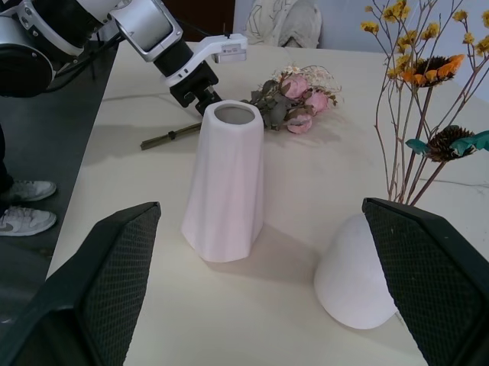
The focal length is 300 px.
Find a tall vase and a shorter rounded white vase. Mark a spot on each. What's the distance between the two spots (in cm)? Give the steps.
Tall vase: pixel (223, 220), depth ≈ 27.0 cm
Shorter rounded white vase: pixel (350, 285), depth ≈ 24.8 cm
Offset across the image ≈ 12.0 cm
Depth offset = 27.0 − 24.8 = 2.2 cm
Straight-line distance = √(offset across the image² + depth offset²) = √(12.0² + 2.2²) = 12.2 cm
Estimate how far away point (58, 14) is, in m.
0.294
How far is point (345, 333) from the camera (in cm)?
25.9
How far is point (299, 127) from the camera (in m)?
0.473
